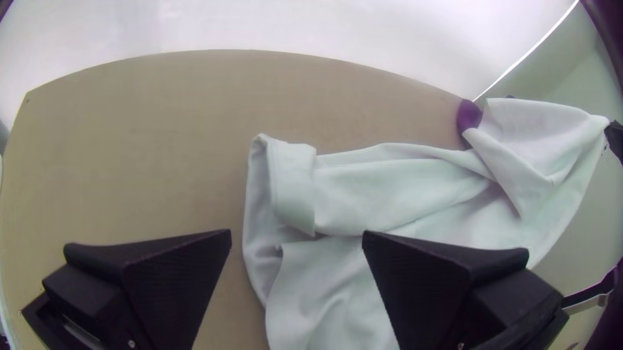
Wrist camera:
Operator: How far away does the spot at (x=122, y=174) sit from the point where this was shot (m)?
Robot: 0.175
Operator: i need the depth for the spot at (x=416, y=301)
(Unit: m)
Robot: 0.061
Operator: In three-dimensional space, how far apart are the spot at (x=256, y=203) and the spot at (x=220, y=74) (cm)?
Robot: 18.9
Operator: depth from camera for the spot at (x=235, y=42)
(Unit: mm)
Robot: 377
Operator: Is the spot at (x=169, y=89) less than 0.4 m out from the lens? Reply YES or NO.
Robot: YES
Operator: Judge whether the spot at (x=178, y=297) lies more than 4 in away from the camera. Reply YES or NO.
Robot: NO
